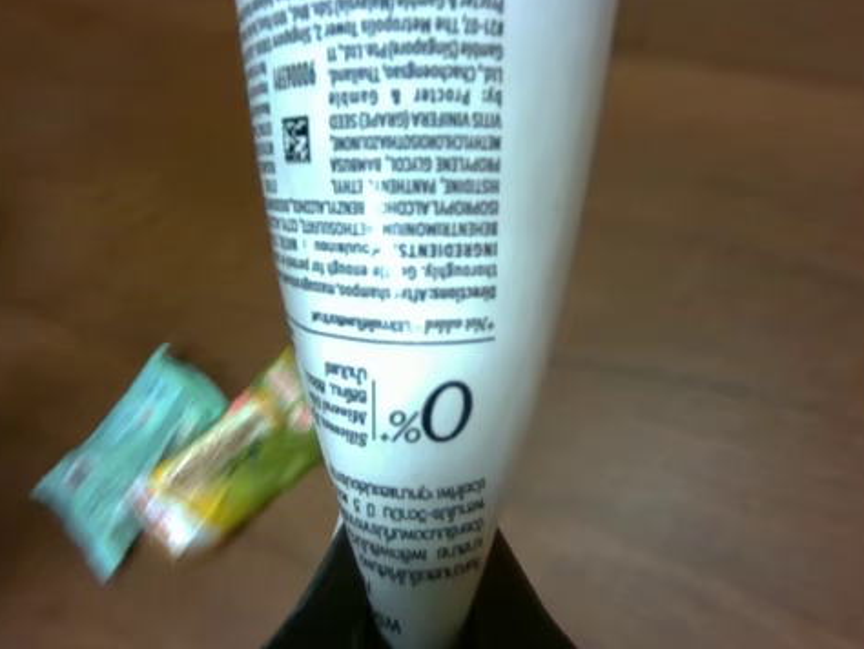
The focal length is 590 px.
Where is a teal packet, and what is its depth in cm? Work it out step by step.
Location: (172, 405)
Edges: (71, 533), (208, 379)
Size in the image = √((208 - 71)² + (533 - 379)²) = 206 px
True size ≈ 12.8 cm
Depth = focal length · true size / size in the image = 590 · 12.8 / 206 = 36.7 cm
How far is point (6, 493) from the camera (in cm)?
41.4
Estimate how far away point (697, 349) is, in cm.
37.6
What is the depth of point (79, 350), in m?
0.454
